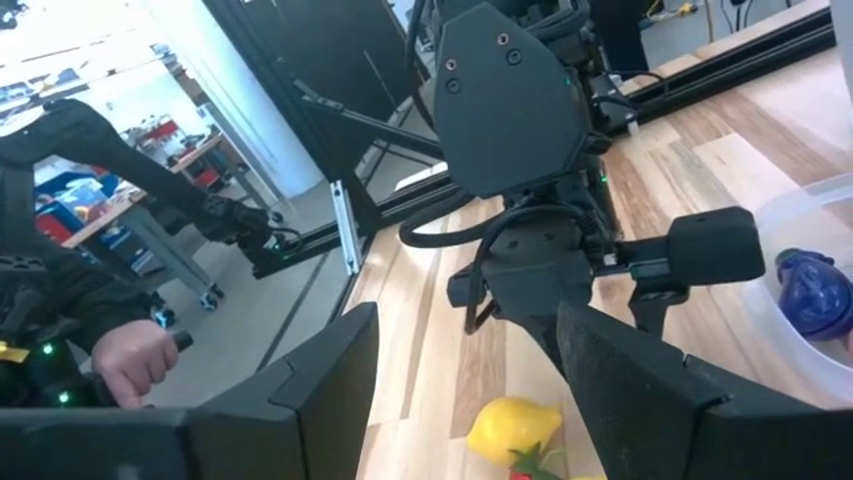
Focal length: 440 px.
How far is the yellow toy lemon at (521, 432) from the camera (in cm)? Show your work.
Actual size ≈ 4.6 cm
Opposite edges: (480, 412), (546, 444)
Size in pixels = √((546 - 480)² + (444 - 412)²) = 73 px
Depth = focal length × actual size / size in pixels = 440 × 4.6 / 73 = 27.7 cm
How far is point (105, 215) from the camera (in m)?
2.772
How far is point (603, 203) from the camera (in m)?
0.250
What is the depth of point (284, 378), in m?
0.067
